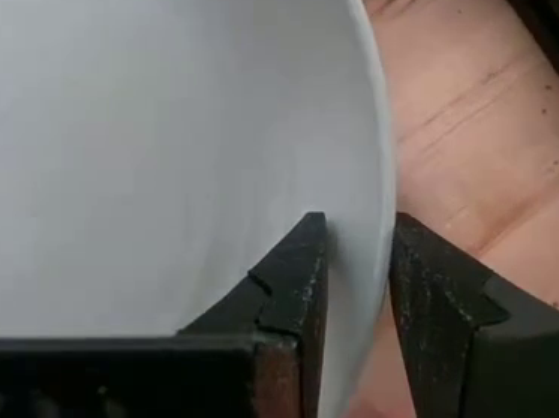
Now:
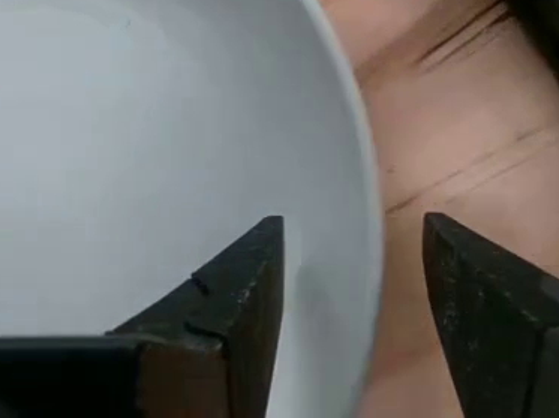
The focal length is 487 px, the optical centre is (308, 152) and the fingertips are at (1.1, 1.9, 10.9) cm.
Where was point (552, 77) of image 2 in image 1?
[515, 14]
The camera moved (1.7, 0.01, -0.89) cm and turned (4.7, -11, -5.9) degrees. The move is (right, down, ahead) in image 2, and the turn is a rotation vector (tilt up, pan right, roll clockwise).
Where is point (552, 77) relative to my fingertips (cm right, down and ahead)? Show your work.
Match in image 1: (515, 14)
Lens distortion: small
Without the rotation = (515, 14) rotated by (-4.7, 11, 5.9) degrees = (644, 72)
Shift in x = 644 - 552 = 92 px
Pixels from centre = 644 - 308 = 336 px
Depth = (focal length × move right - pixels from centre × move ahead) / shift = (487 × 1.7 - 336 × (-0.89)) / 92 = (827.9 - (-299.04)) / 92 = 1126.94 / 92 = 12.2 cm
Right of the camera = (x - centre x) × depth / focal length = (552 - 308) × 12.2 / 487 = 6.1 cm
Down from the camera = (y - centre y) × depth / focal length = (77 - 152) × 12.2 / 487 = -1.9 cm
From the fingertips = (right, down, depth) - fingertips = (6.1, -1.9, 12.2) - (1.1, 1.9, 10.9) = (5.0, -3.8, 1.3) cm
Is that point where the fingertips would close? no
